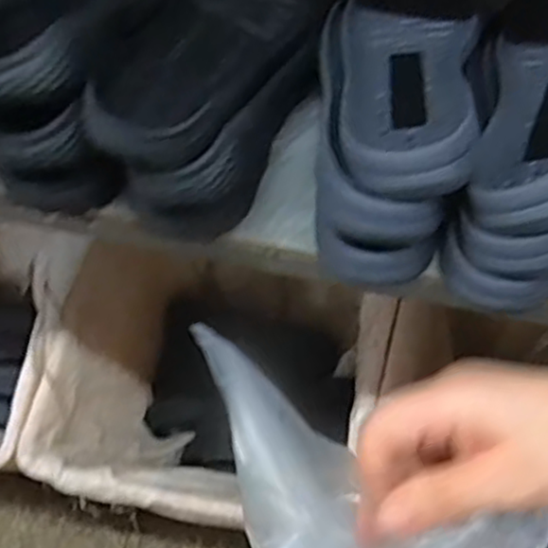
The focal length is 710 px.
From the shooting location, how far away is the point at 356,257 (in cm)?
52.1

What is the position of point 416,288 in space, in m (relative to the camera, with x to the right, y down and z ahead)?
(0.115, 0.013, 0.551)

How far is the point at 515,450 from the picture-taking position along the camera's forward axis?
26.1 cm

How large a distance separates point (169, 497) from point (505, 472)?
2.561ft

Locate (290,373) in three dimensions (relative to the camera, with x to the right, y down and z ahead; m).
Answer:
(0.040, 0.204, 1.424)

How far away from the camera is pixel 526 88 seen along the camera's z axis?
55.5cm

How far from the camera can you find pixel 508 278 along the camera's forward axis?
0.485 m

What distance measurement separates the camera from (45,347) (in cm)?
106.3

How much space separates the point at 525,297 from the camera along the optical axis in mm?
493

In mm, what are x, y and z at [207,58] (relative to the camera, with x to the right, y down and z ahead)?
(-44, -160, 581)

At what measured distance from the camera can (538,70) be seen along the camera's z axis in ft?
1.898

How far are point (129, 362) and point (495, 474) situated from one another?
103.2 centimetres

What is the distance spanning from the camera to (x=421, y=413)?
27.6cm

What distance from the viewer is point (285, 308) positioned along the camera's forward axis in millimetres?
1389
